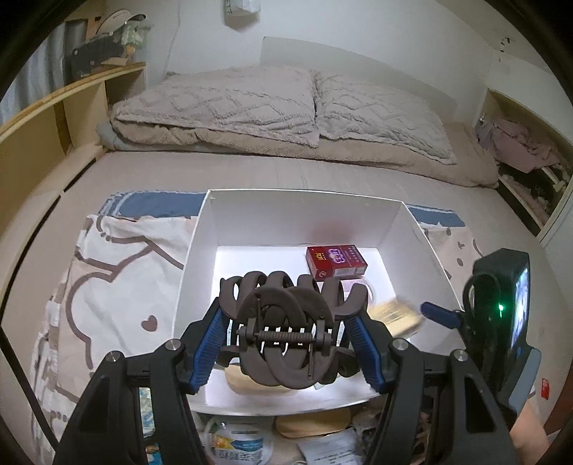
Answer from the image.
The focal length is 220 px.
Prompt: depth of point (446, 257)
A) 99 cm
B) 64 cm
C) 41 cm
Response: C

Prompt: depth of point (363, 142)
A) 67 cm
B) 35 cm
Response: A

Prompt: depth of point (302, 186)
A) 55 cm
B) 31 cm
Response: A

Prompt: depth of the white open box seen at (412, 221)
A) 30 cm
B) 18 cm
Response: A

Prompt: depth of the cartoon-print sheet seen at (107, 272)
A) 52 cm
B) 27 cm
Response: B

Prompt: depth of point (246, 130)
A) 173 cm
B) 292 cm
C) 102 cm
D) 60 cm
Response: D

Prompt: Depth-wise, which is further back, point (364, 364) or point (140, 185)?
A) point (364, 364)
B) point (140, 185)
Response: B

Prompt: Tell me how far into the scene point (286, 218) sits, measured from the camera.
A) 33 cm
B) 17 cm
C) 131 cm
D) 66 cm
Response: A

